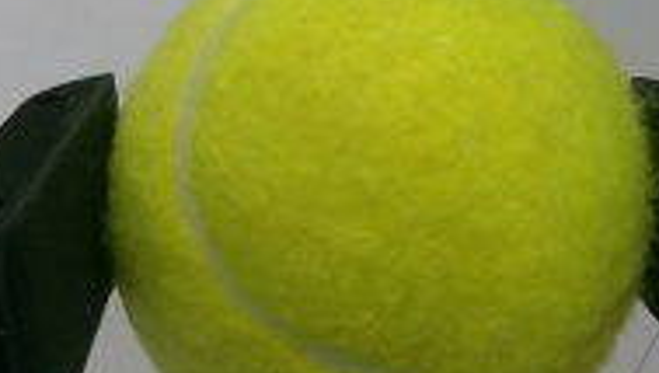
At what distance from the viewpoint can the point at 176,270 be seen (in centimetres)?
8.9

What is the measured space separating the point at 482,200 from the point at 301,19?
2.9 centimetres

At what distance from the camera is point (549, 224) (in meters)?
0.084

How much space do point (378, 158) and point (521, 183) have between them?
0.016m

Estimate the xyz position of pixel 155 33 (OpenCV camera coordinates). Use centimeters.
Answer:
(-6.9, -6.1, 29.9)

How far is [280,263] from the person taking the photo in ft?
0.274

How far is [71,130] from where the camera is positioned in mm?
92

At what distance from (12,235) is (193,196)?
0.069ft

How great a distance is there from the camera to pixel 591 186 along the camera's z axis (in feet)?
0.286

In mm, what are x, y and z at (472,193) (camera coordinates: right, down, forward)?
(15, 1, 82)

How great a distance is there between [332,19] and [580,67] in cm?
3.1

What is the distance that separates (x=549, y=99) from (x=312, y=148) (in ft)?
0.092

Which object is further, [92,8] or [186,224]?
[92,8]

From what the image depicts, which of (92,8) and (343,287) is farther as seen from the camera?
(92,8)

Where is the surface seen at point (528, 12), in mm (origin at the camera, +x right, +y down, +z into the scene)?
(24, -21, 92)

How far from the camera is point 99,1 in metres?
0.310

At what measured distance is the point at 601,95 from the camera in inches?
3.63

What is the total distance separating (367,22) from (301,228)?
0.96 inches

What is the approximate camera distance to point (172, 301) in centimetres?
9.0

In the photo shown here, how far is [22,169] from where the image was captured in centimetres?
8.4
